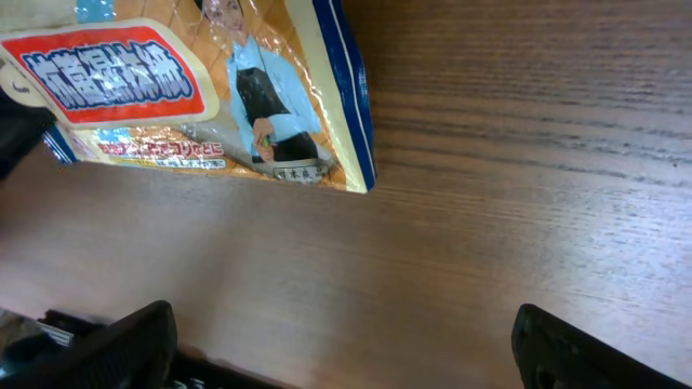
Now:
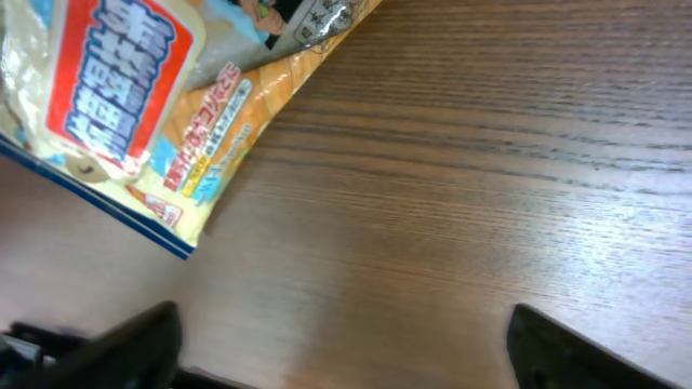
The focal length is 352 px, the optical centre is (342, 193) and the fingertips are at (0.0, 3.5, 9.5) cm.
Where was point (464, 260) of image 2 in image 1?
[514, 261]
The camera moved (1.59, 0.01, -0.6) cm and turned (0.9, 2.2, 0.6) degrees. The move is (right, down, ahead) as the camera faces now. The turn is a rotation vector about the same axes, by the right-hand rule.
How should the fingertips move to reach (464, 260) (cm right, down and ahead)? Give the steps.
Match in image 1: (514, 261)
Lens distortion: small
Corrected for the turn = (514, 261) rotated by (-0.9, -2.2, -0.6) degrees = (499, 264)
Parallax in x = 499 − 464 = 35 px
Pixels from centre = 499 − 342 = 157 px
Depth = (focal length × move right − pixels from centre × move ahead) / parallax = (352 × 1.59 − 157 × (-0.6)) / 35 = (559.68 − (-94.2)) / 35 = 653.88 / 35 = 18.7 cm
Right of the camera = (x − centre x) × depth / focal length = (464 − 342) × 18.7 / 352 = 6.5 cm
Down from the camera = (y − centre y) × depth / focal length = (260 − 193) × 18.7 / 352 = 3.6 cm
Offset = (right, down, depth) − fingertips = (6.5, 3.6, 18.7) − (0.0, 3.5, 9.5) = (6.5, 0.1, 9.2) cm
Between the fingers? no
